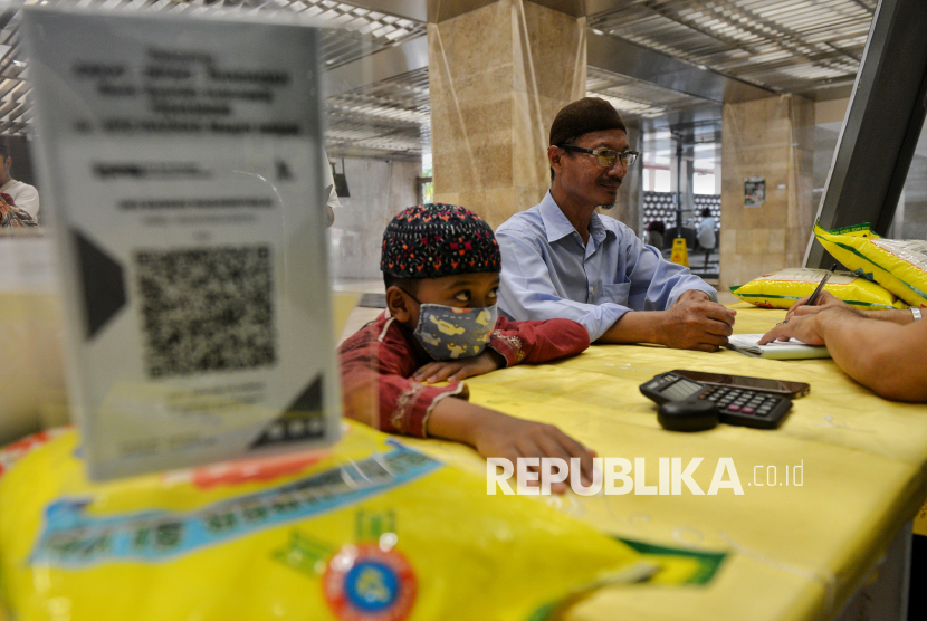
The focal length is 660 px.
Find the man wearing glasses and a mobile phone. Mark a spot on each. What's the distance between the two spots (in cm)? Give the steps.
Man wearing glasses: pixel (599, 249), depth: about 164.1 cm
Mobile phone: pixel (747, 382), depth: about 83.9 cm
Gap in the image plane: about 24.6 cm
Depth gap = 164.1 - 83.9 = 80.2 cm
Distance = sqrt(gap in the image plane^2 + depth gap^2) = sqrt(24.6^2 + 80.2^2) = 83.9 cm
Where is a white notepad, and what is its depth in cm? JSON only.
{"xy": [775, 347], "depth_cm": 108.0}
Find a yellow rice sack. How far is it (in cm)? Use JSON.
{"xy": [806, 285], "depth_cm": 164.9}
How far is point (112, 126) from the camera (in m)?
0.380
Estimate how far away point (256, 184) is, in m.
0.405
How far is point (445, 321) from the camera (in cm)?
88.6
